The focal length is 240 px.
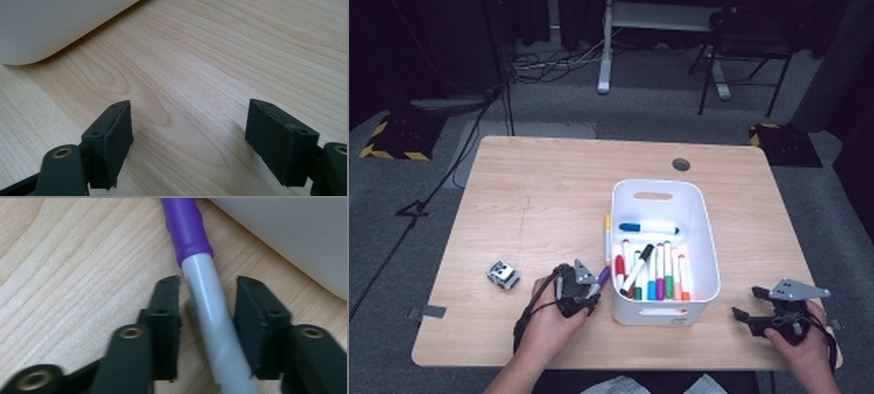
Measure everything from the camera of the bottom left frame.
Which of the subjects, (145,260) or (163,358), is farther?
(145,260)

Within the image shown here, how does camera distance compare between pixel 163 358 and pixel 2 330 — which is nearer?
pixel 163 358

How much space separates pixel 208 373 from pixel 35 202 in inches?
5.13

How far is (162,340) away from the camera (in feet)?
0.255

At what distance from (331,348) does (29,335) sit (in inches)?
4.79

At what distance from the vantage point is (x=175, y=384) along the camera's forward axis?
101mm

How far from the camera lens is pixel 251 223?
104 mm

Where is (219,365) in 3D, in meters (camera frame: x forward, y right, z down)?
(0.084, 0.017, 0.025)

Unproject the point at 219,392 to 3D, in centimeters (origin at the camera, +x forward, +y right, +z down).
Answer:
(8.3, 1.7, 3.5)

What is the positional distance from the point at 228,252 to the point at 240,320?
45 millimetres

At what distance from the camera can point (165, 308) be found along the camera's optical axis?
7.8 centimetres

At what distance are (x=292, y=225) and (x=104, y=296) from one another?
88 millimetres

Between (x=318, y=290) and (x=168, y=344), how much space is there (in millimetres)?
82

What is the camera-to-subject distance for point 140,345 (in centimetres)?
6.9

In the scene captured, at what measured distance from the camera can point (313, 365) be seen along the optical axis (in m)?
0.057

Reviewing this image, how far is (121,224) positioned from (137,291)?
0.131 ft

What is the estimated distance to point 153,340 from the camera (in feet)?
0.253

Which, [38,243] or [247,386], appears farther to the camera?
[38,243]

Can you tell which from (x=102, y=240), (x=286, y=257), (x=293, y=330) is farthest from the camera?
(x=102, y=240)

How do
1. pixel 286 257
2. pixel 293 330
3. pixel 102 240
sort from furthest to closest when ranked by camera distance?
pixel 102 240, pixel 286 257, pixel 293 330

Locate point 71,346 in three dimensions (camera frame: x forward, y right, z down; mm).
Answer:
(110, -46, 23)

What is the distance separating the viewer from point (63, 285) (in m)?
0.121

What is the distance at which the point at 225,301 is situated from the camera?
0.093m
